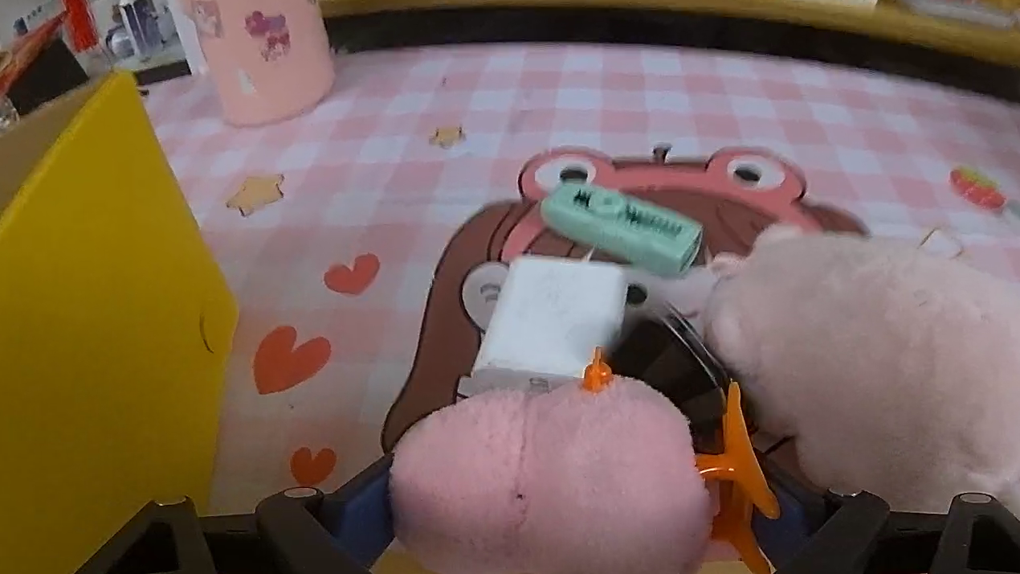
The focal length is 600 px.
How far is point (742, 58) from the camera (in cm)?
38.8
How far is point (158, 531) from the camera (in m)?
0.075
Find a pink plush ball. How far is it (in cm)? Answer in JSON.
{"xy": [615, 527], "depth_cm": 10.7}
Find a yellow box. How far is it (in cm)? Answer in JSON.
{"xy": [84, 313], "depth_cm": 11.9}
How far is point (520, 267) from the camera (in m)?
0.209
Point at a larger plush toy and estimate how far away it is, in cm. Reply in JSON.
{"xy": [896, 361], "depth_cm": 13.3}
